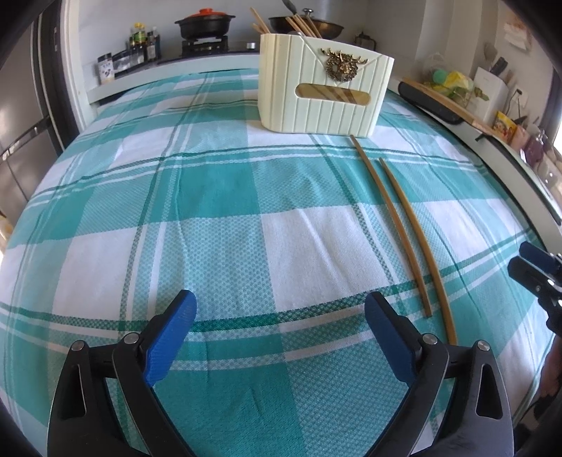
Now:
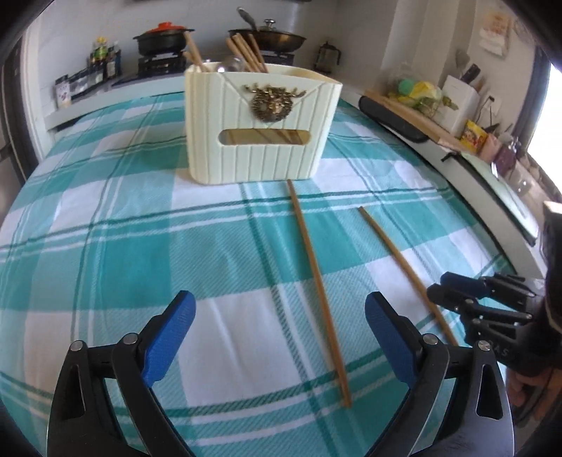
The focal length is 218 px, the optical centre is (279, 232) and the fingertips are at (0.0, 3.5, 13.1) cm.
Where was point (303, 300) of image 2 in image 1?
[380, 219]
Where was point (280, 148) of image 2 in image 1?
[345, 106]
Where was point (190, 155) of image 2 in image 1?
[265, 106]
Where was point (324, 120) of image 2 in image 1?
[381, 87]
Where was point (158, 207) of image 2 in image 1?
[235, 145]
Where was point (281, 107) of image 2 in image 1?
[349, 70]
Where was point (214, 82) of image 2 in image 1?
[295, 43]
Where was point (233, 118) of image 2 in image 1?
[309, 75]
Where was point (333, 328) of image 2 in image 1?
[409, 245]
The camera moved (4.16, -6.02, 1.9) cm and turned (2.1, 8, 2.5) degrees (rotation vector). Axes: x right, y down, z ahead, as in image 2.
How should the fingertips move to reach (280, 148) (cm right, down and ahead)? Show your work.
Match in image 1: (345, 106)
Lens distortion: too large to triangulate
Depth by eye ~ 22.0 cm
Right of the camera ~ 0.1 cm
Down from the camera ~ -9.0 cm
Offset = (right, down, depth) - fingertips = (0.1, -9.0, 22.0) - (0.0, 3.5, 13.1) = (0.1, -12.5, 8.9) cm
Would the fingertips close on that exact spot? no
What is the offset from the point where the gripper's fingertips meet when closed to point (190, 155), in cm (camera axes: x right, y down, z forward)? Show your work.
Match in image 1: (265, 106)
Lens distortion: too large to triangulate
Depth by eye ~ 21.0 cm
Right of the camera ~ -9.6 cm
Down from the camera ~ -8.4 cm
Offset = (right, down, depth) - fingertips = (-9.6, -8.4, 21.0) - (0.0, 3.5, 13.1) = (-9.6, -11.9, 7.9) cm
Would the fingertips close on that exact spot? no
